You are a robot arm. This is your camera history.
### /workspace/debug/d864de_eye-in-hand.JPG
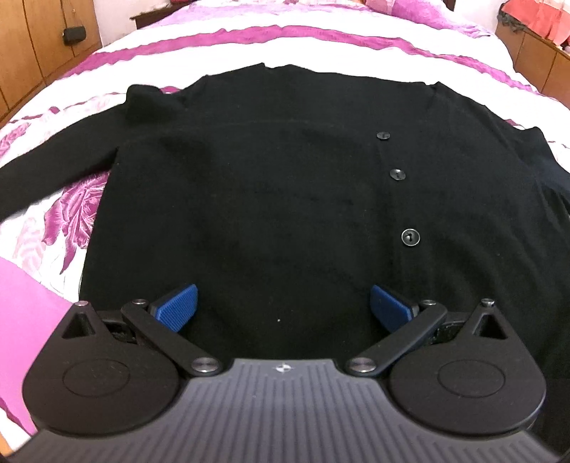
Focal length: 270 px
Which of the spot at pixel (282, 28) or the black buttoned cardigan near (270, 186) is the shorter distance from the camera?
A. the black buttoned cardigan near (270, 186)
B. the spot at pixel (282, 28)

A.

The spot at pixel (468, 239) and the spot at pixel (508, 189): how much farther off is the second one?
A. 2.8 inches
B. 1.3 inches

B.

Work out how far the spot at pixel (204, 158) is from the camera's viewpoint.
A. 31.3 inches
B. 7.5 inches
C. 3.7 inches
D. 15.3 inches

B.

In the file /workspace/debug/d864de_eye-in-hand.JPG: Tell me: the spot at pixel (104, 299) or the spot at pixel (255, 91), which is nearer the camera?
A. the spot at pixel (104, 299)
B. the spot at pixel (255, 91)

A.

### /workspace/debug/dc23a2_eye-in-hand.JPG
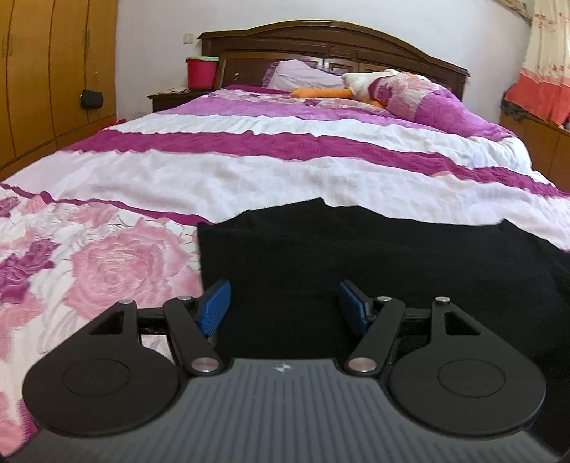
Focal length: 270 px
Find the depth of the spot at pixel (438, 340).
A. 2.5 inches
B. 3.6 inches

A.

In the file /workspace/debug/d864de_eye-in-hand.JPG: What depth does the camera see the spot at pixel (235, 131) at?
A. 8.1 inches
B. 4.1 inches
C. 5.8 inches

A.

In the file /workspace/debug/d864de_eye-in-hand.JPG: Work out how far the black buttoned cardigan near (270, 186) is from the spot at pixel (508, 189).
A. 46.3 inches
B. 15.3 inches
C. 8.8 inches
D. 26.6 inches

C.

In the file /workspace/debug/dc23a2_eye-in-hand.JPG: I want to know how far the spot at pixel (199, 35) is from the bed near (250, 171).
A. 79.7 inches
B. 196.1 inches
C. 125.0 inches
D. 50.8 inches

A.

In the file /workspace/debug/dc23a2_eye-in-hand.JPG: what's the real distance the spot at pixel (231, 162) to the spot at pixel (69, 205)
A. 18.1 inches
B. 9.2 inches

B.

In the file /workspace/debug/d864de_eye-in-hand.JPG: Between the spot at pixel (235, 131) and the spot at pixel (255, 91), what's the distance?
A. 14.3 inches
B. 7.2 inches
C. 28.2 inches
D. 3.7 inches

D.

